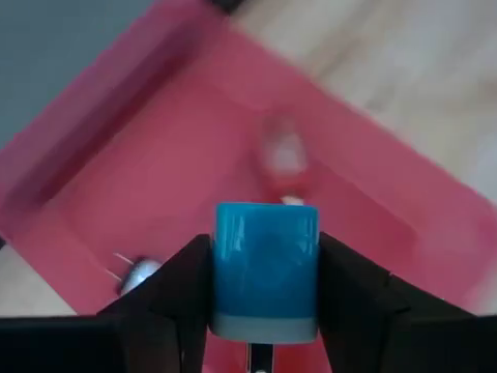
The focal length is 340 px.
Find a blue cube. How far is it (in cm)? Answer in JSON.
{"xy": [265, 268], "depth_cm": 8.2}
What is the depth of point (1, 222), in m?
0.192
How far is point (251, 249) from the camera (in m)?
0.083
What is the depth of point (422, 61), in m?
0.273
